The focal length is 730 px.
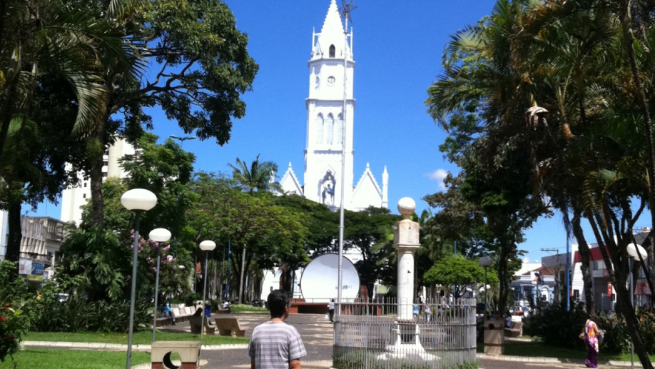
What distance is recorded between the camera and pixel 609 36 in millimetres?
9735

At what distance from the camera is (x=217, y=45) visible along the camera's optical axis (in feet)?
74.6

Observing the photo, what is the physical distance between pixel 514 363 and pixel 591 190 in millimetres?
9893

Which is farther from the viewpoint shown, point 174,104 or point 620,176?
point 174,104

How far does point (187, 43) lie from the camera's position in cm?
2189

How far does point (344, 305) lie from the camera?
13.5 meters

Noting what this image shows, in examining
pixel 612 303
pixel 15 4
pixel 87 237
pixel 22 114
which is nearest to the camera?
pixel 15 4

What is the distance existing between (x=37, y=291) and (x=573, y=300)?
1728 centimetres

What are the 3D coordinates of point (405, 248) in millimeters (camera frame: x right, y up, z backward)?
(1588, -1305, -14792)

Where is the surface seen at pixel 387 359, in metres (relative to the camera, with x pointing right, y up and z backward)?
(1.07, -3.14, -13.05)

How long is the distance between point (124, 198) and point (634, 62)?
766 centimetres

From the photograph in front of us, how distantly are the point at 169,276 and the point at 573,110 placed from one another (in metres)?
20.7

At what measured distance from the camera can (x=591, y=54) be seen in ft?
33.5

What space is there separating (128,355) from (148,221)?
602 inches

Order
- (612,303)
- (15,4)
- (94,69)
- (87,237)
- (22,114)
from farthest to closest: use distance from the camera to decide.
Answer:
(612,303) → (87,237) → (22,114) → (94,69) → (15,4)

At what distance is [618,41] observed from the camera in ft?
33.0

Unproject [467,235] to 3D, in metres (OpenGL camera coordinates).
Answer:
(7.61, -2.79, -39.44)

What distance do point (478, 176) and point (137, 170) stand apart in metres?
11.5

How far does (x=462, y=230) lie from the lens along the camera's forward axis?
106 feet

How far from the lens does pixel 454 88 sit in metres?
18.5

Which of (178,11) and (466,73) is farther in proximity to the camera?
(178,11)

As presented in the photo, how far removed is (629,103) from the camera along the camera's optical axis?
9638 mm

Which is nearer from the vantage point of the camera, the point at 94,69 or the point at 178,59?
the point at 94,69
